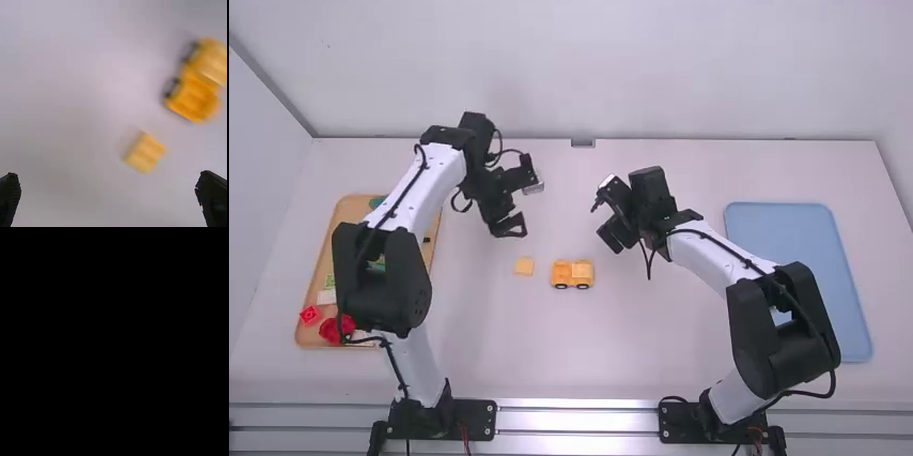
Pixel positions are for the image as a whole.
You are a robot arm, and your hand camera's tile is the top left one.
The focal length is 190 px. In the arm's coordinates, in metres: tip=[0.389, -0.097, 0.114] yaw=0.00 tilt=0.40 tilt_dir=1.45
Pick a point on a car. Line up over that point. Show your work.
Car: pixel (205, 80)
Where the gripper would land: (103, 135)
Gap right in the image ≈ 0.121 m
Gap up in the image ≈ 0.067 m
Image right, in the arm's axes = (cos(yaw), sin(yaw)) = (cos(0.00), sin(0.00)) = (1.000, 0.000)
Image up, in the arm's axes = (-sin(yaw), cos(yaw)) = (0.000, 1.000)
Move = gap right · image right + gap up · image up = 0.121 · (1.000, 0.000) + 0.067 · (0.000, 1.000) = (0.121, 0.067) m
New position = tip + move = (0.389, -0.097) + (0.121, 0.067) = (0.510, -0.030) m
Length of the move = √(0.121² + 0.067²) = 0.138 m
Lined up before moving (within 0.02 m)? 0.138 ≥ 0.02, so no
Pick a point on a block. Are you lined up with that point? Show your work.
Block: pixel (145, 152)
Where the gripper would land: (103, 135)
Gap right in the image ≈ 0.053 m
Gap up in the image ≈ -0.020 m
Image right, in the arm's axes = (cos(yaw), sin(yaw)) = (cos(0.00), sin(0.00)) = (1.000, 0.000)
Image up, in the arm's axes = (-sin(yaw), cos(yaw)) = (0.000, 1.000)
Move = gap right · image right + gap up · image up = 0.053 · (1.000, 0.000) + (-0.020) · (0.000, 1.000) = (0.053, -0.020) m
New position = tip + move = (0.389, -0.097) + (0.053, -0.020) = (0.442, -0.117) m
Length of the move = √(0.053² + (-0.020)²) = 0.057 m
Lined up (within 0.02 m)? 0.057 ≥ 0.02, so no
